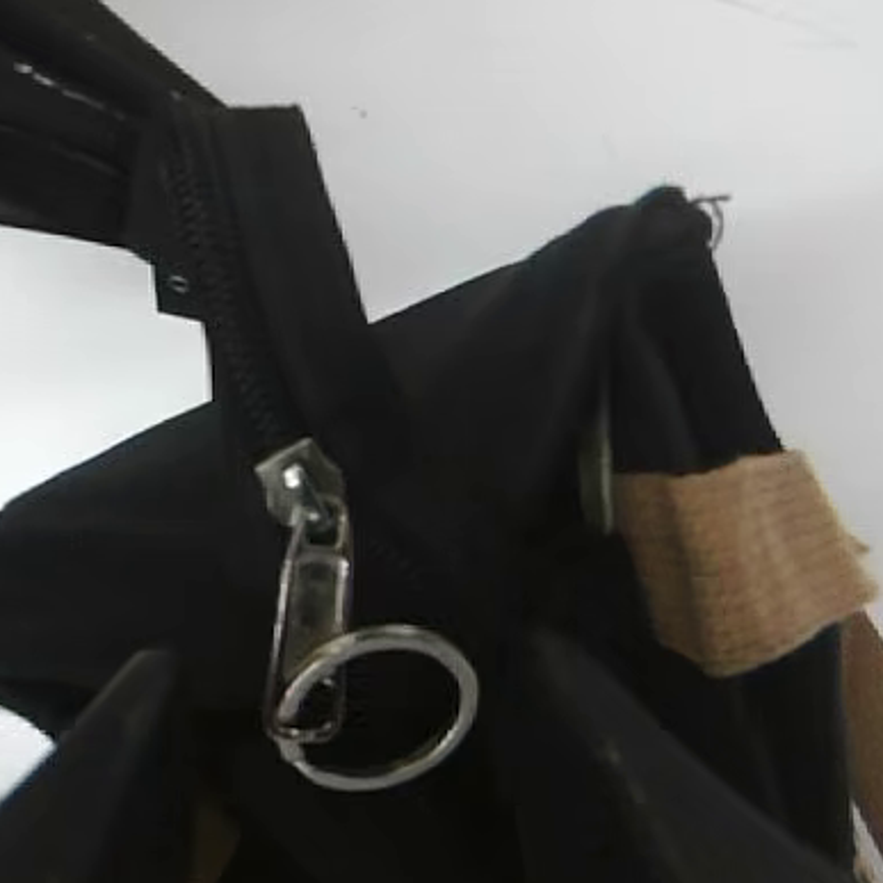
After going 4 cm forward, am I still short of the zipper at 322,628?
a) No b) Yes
a
